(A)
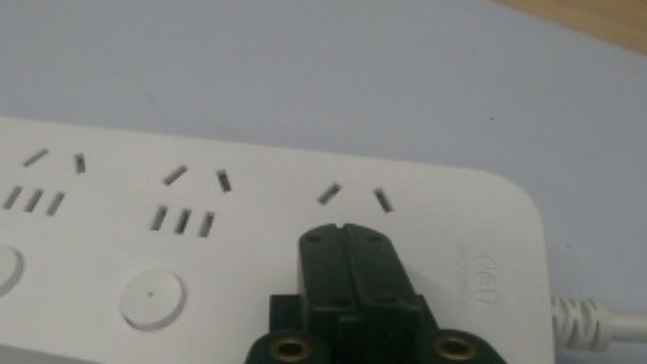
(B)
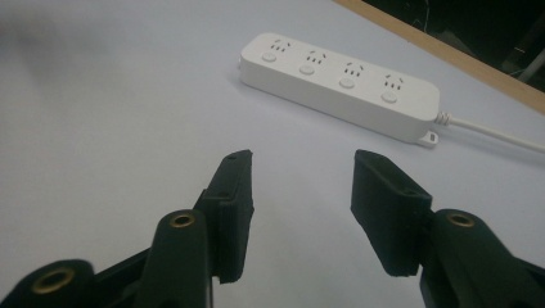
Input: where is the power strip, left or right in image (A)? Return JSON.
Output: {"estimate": "left"}
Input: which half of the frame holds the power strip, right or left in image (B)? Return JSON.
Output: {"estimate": "right"}
